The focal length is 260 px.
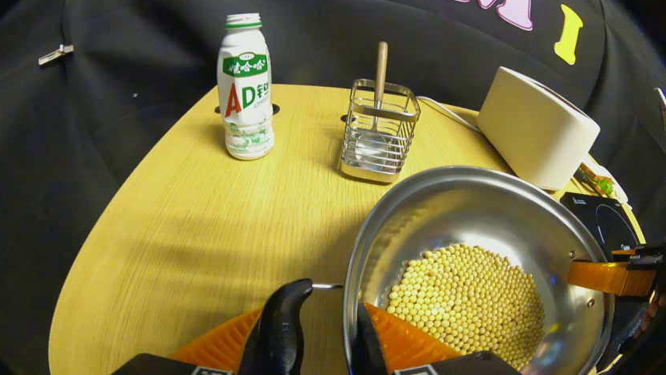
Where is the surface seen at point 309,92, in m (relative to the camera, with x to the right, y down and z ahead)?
(-0.049, -0.230, 0.515)

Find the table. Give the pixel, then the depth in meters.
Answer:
(187,221), 0.221 meters

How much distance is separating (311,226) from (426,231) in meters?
0.108

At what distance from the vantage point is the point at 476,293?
19.0 cm

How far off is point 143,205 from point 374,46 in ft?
1.997

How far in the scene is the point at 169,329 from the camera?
136 millimetres

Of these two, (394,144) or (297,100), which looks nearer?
(394,144)

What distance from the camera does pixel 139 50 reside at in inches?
15.98

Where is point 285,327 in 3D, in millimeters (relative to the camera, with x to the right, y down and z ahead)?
(-22, 75, 105)

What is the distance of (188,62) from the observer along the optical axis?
1.583 feet

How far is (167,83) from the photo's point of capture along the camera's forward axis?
50.2 centimetres

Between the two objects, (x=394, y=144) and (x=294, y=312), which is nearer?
(x=294, y=312)

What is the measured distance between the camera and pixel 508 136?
0.377 metres

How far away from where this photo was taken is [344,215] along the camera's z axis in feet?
0.862

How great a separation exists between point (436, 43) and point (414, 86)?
0.159 m

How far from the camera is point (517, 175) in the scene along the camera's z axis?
0.367 m

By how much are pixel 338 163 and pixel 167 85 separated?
527 mm

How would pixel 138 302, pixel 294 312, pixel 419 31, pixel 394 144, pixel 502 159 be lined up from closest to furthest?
1. pixel 294 312
2. pixel 138 302
3. pixel 394 144
4. pixel 502 159
5. pixel 419 31
